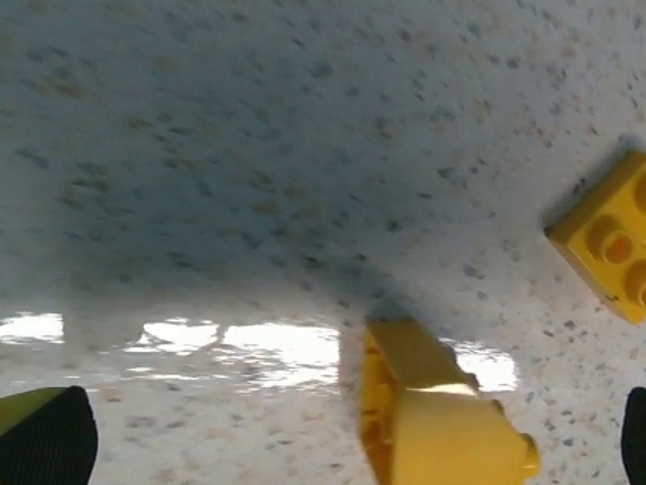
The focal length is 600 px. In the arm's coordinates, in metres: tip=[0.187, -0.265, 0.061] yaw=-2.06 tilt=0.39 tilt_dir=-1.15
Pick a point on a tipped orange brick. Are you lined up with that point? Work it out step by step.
Tipped orange brick: at (443, 436)
Where the gripper would land: (308, 313)
Offset right in the picture ≈ 0.022 m
Offset up in the picture ≈ -0.016 m
Picture right, in the arm's axes = (cos(yaw), sin(yaw)) = (cos(-2.06), sin(-2.06)) = (-0.470, -0.883)
Picture up, in the arm's axes = (-sin(yaw), cos(yaw)) = (0.883, -0.470)
Move = offset right · picture right + offset up · picture up = 0.022 · (-0.470, -0.883) + (-0.016) · (0.883, -0.470) = (-0.024, -0.012) m
New position = tip + move = (0.187, -0.265) + (-0.024, -0.012) = (0.163, -0.277) m
Length of the move = √((-0.024)² + (-0.012)²) = 0.027 m
Lined up (within 0.02 m)? 0.027 ≥ 0.02, so no
